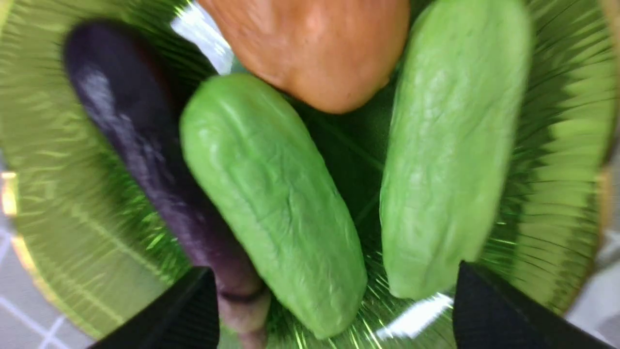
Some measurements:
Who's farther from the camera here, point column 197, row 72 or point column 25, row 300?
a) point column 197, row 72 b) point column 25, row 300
b
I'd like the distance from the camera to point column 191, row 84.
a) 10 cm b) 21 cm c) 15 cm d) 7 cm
b
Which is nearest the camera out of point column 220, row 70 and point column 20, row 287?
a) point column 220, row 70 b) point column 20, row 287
a
